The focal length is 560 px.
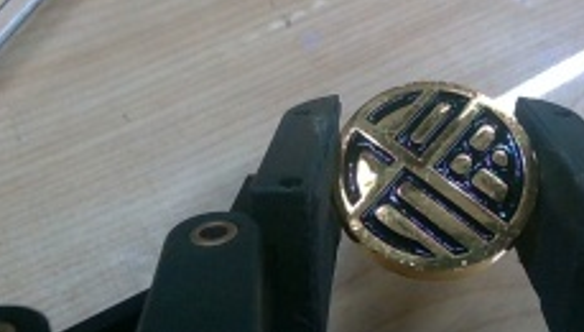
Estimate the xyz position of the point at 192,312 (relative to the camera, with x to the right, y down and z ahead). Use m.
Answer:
(-0.010, 0.015, 0.061)

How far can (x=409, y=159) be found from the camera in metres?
0.09

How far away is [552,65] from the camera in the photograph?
0.454ft

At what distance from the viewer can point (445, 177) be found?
3.41 inches

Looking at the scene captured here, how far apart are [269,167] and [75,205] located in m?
0.08

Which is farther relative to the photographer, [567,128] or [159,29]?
[159,29]

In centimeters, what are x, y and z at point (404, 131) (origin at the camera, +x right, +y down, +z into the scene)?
(1.9, -0.6, 9.1)

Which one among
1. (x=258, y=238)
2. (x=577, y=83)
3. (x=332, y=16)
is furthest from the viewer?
(x=332, y=16)

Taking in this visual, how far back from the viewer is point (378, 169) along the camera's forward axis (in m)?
0.09

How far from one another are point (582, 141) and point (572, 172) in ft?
0.03

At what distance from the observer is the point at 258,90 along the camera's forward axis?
148 millimetres

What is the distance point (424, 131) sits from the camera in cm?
9.1

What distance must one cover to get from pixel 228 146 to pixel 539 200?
0.08 m

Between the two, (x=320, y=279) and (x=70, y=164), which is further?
(x=70, y=164)

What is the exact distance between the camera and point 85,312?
13.0cm

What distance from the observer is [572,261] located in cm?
7.2

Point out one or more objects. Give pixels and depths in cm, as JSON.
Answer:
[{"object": "round gold knob", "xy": [434, 177], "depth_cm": 8.7}]
